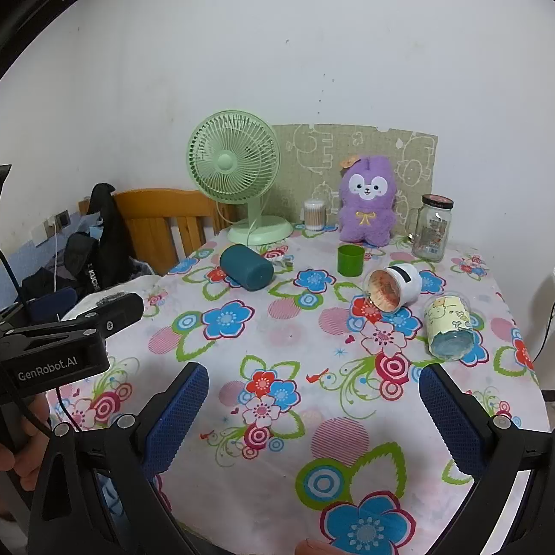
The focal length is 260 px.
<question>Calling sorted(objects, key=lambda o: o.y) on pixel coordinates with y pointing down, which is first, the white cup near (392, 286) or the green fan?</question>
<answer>the green fan</answer>
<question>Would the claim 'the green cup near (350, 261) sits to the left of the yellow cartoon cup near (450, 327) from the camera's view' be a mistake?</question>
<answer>no</answer>
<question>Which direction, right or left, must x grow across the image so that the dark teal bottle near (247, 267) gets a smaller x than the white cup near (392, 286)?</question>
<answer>right</answer>
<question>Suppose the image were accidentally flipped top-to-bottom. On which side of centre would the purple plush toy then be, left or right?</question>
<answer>right</answer>
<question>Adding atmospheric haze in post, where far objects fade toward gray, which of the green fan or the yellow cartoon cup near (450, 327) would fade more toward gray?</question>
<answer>the green fan</answer>
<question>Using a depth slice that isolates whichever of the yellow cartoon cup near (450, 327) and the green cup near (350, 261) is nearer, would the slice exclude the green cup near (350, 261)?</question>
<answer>yes</answer>
